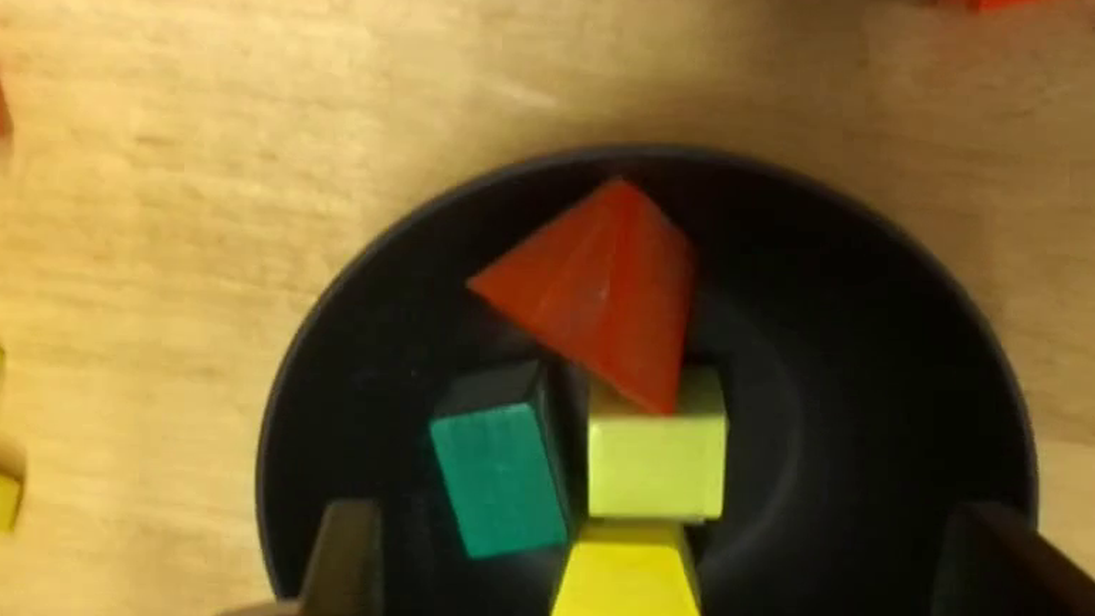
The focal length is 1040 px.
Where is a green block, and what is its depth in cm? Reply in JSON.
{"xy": [499, 476], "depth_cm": 25.7}
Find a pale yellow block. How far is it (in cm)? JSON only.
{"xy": [657, 460], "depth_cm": 25.8}
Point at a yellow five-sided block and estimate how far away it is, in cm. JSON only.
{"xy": [630, 598], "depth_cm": 26.2}
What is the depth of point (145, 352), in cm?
30.2
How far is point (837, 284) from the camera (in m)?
0.239
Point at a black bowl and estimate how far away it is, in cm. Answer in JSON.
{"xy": [847, 433], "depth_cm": 27.0}
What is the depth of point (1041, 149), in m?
0.251
